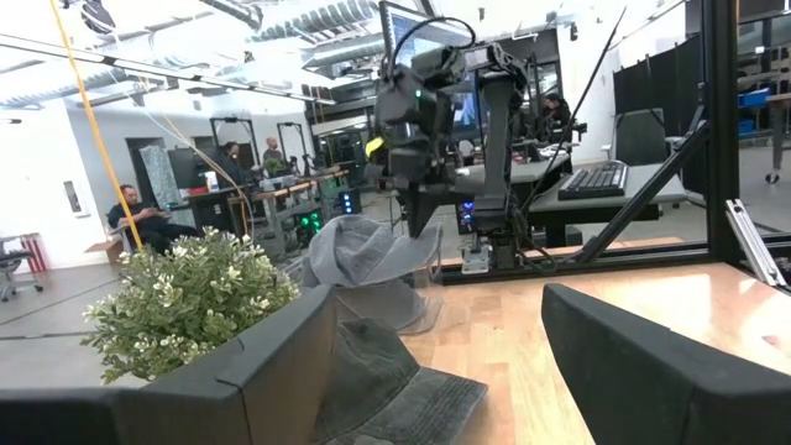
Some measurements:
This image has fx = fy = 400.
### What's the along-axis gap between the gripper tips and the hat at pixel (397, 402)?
20.7 cm

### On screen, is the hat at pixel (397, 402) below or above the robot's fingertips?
below

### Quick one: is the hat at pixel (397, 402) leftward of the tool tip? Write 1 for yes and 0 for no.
1

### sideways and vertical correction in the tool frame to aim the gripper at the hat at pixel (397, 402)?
left by 1.2 cm, then down by 23.5 cm

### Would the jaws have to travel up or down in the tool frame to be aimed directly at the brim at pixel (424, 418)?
down

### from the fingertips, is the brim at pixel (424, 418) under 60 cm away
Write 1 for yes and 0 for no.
1

